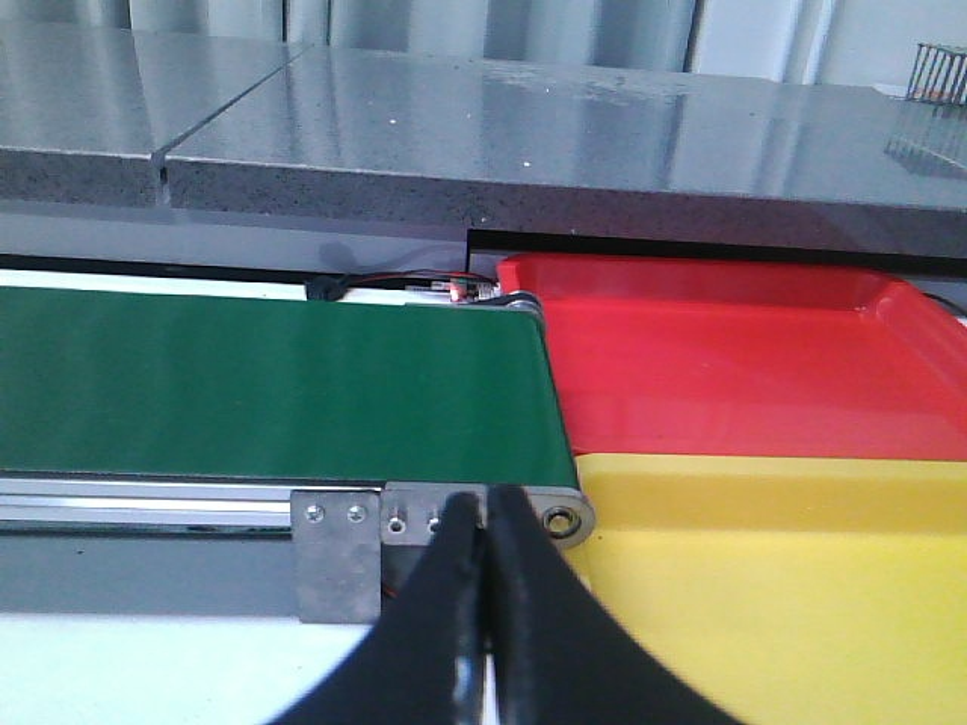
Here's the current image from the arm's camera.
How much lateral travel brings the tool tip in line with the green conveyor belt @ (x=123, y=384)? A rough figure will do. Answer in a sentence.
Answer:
The left/right displacement of the green conveyor belt @ (x=123, y=384) relative to the tool tip is 16 cm left.
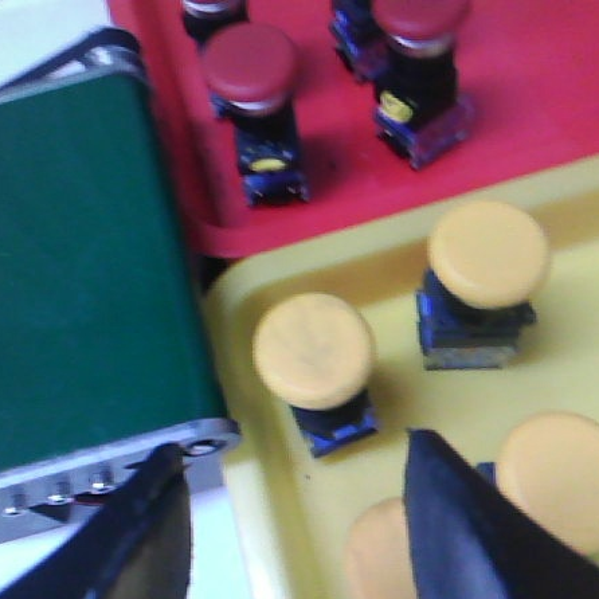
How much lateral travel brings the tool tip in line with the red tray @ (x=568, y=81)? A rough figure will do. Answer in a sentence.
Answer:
The left/right displacement of the red tray @ (x=568, y=81) relative to the tool tip is 14 cm right.
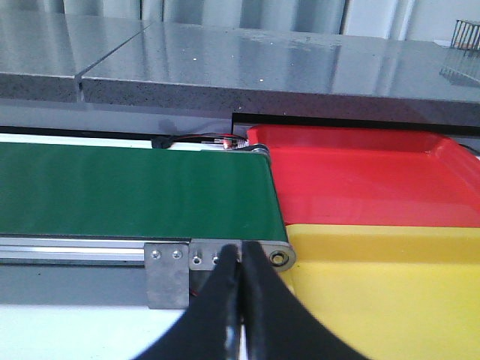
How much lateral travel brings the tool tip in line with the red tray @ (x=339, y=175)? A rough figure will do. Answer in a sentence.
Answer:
The left/right displacement of the red tray @ (x=339, y=175) relative to the tool tip is 14 cm right.
